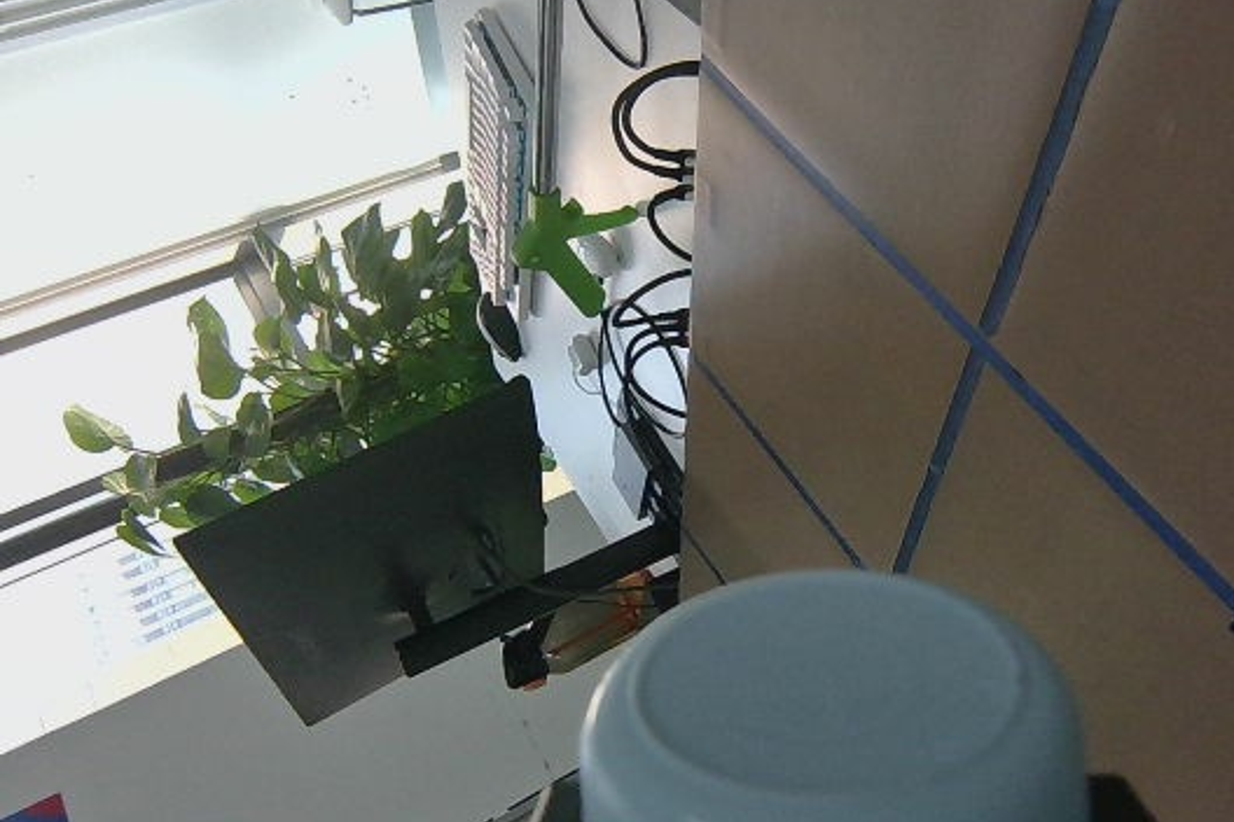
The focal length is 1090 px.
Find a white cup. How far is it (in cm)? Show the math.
Location: (833, 764)
Edge pixels: (583, 784), (1085, 784)
Size in pixels = 1085 - 583 = 502 px
Physical size ≈ 5.3 cm
Distance = focal length * physical size / size in pixels = 1090 * 5.3 / 502 = 11.5 cm
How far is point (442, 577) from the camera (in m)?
1.137
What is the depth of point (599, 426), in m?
1.346
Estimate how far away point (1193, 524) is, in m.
0.418
